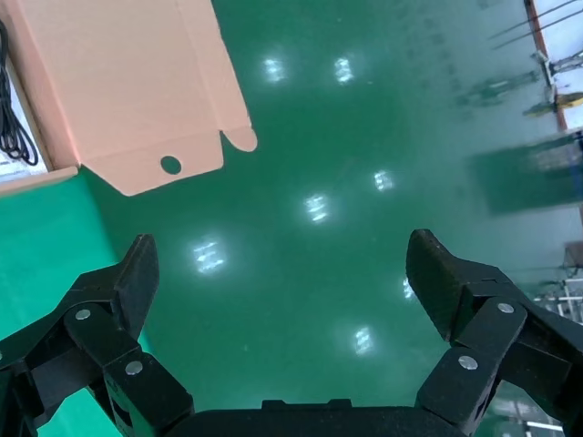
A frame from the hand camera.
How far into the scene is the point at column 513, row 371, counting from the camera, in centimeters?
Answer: Roughly 10.5 cm from the viewpoint.
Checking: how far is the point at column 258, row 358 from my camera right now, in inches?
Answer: The depth is 21.4 in.
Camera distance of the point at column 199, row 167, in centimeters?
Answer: Close to 42.9 cm.
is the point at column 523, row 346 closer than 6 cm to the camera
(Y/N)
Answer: N
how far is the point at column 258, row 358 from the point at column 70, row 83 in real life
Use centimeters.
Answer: I'd say 40.4 cm.
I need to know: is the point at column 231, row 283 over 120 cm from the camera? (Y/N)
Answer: N
